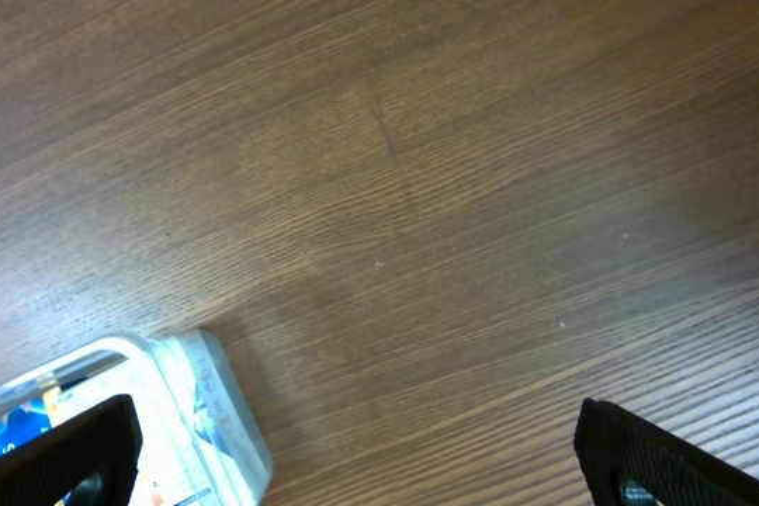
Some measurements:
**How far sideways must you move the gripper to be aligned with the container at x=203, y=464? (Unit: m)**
0.092m to the left

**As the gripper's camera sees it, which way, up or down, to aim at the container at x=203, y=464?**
down

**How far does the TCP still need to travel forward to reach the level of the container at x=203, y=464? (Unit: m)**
about 0.106m

